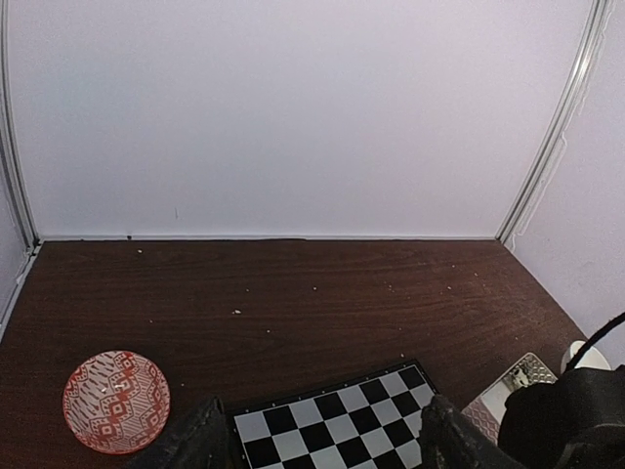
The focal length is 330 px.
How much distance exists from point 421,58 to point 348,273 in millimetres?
422

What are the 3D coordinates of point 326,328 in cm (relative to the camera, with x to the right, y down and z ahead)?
(0.8, 12.5, 47.5)

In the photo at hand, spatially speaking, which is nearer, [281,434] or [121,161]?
[281,434]

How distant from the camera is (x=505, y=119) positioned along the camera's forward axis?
2.153 ft

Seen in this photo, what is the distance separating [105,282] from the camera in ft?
1.421

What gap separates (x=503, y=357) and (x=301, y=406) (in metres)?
0.371

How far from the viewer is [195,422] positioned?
0.074 m

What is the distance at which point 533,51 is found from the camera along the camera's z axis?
1.838 ft

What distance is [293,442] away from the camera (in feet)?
1.013

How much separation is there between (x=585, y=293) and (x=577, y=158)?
34.9cm

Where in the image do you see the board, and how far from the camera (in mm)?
(337, 430), 330 mm

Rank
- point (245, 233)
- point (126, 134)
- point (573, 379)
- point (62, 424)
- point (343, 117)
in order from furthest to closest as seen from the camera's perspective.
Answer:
point (245, 233) → point (343, 117) → point (126, 134) → point (62, 424) → point (573, 379)

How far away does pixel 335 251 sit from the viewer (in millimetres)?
637

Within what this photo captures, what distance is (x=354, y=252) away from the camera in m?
0.648

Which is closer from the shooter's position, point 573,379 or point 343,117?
point 573,379

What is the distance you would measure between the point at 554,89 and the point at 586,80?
105 millimetres

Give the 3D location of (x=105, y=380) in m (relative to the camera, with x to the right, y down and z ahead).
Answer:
(-0.242, 0.153, 0.293)

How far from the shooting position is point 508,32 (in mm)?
521
